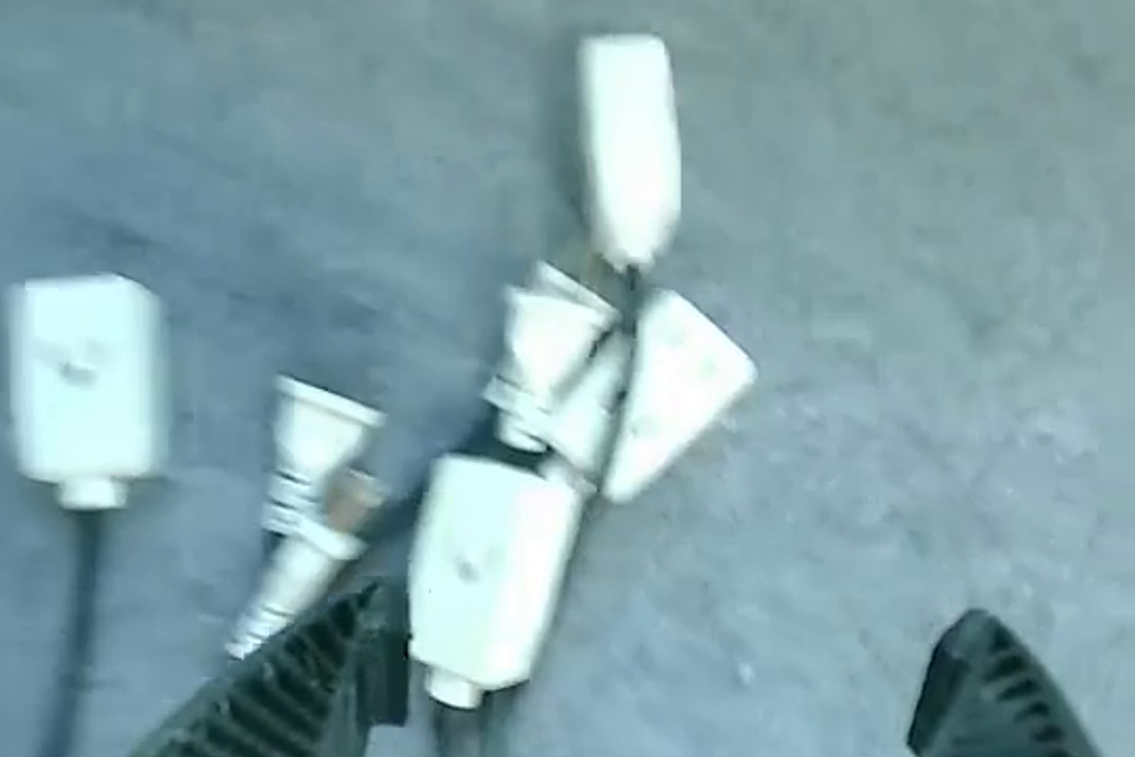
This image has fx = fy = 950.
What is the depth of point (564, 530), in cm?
21.9
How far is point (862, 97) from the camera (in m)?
0.265
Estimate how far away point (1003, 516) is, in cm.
24.8
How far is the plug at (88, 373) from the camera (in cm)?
23.4
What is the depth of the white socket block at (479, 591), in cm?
22.2
